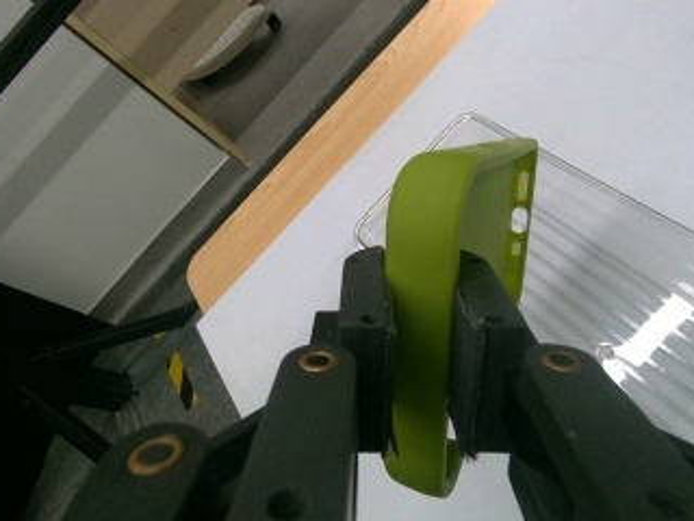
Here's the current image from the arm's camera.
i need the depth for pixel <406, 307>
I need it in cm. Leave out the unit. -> 9.2
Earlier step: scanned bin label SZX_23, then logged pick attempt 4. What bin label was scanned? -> The scanned bin label was SZX_23.
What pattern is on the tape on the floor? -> Black and yellow stripes
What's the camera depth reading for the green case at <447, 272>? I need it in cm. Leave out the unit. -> 8.8
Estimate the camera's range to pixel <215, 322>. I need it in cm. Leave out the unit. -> 40.6
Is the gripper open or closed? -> The gripper is closed around the green case.
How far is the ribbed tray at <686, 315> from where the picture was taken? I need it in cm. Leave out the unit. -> 23.3
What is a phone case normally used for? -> It protects a phone from scratches and drops.
